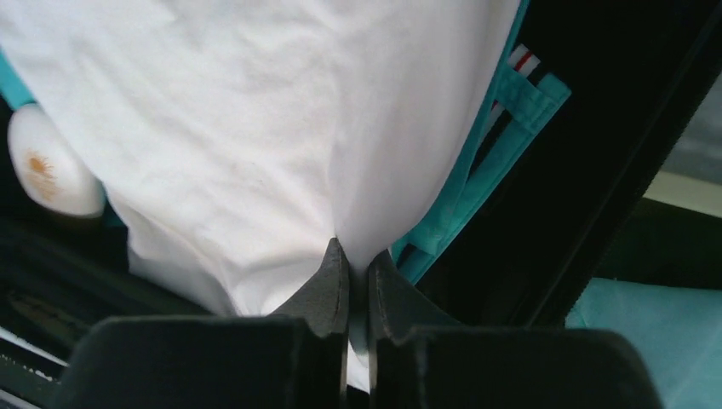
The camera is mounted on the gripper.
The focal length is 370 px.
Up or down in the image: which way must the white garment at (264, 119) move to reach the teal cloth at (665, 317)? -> down
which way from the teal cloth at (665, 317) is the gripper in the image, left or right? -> left
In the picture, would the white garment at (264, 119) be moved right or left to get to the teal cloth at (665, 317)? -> right
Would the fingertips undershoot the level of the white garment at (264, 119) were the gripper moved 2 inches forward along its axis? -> yes
